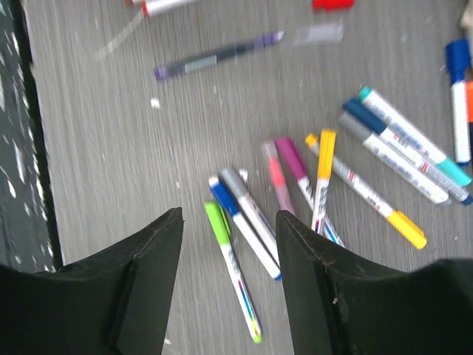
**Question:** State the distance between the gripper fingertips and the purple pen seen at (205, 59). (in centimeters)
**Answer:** 17.4cm

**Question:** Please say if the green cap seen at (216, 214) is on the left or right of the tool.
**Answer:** left

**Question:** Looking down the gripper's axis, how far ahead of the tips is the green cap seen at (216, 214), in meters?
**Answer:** 0.065m

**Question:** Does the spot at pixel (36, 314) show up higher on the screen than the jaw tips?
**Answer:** no

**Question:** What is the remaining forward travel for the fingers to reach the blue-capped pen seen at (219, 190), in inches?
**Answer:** 3.1in

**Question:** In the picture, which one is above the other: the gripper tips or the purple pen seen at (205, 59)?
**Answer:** the purple pen seen at (205, 59)

